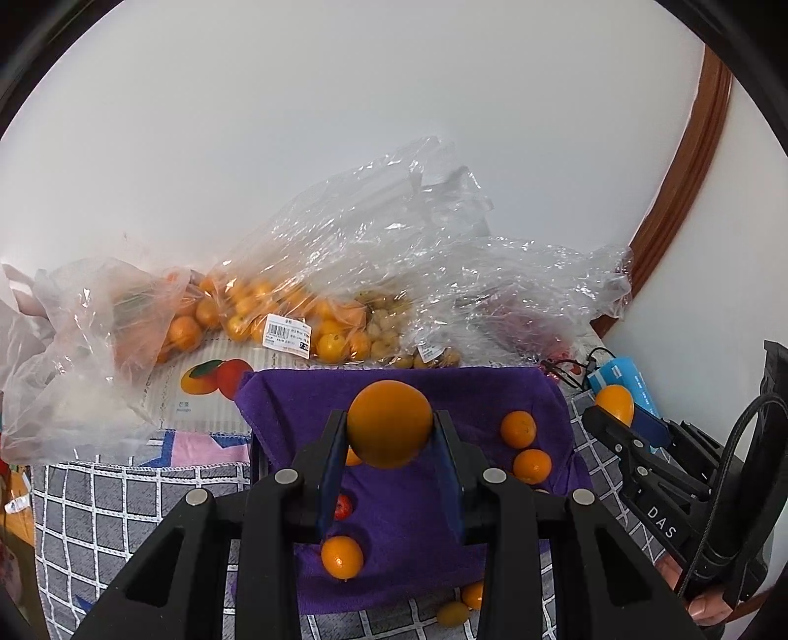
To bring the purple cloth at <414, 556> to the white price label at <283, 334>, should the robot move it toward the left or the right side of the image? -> Left.
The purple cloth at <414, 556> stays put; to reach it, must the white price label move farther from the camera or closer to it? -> Closer.
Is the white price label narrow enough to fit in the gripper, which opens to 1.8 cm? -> No.
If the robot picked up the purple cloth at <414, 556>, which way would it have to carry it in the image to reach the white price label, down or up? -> Up.
